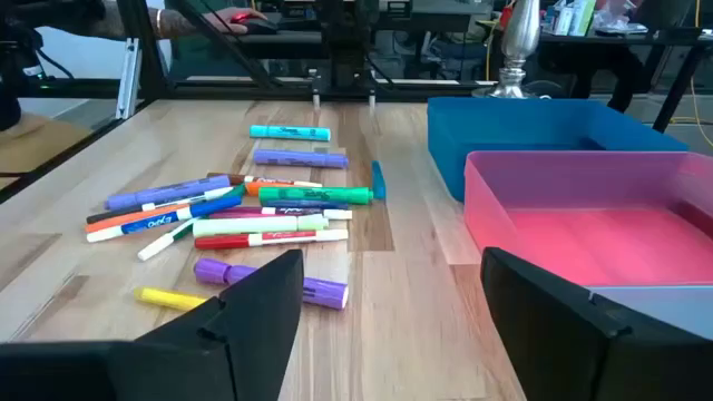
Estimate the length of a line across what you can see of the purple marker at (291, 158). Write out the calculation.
Physical span ≈ 11.9 cm
Opposite edges: (254, 156), (346, 161)
Span in pixels = √((346 − 254)² + (161 − 156)²) = 92 px
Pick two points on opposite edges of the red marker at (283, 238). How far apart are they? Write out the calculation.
Physical span ≈ 13.6 cm
Opposite edges: (195, 243), (346, 235)
Span in pixels = √((346 − 195)² + (243 − 235)²) = 151 px
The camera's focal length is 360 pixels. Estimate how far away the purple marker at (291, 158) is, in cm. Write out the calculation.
Distance from the camera = focal length × physical span / span in pixels = 360 × 11.9 / 92 = 46.6 cm
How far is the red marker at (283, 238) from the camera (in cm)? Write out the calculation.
Distance from the camera = focal length × physical span / span in pixels = 360 × 13.6 / 151 = 32.4 cm
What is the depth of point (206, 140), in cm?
52.8
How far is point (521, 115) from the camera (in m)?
0.531
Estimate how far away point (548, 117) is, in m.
0.535
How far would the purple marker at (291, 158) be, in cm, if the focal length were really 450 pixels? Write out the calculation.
Distance from the camera = focal length × physical span / span in pixels = 450 × 11.9 / 92 = 58.2 cm
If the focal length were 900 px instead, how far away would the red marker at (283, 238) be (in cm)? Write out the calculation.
Distance from the camera = focal length × physical span / span in pixels = 900 × 13.6 / 151 = 81.1 cm
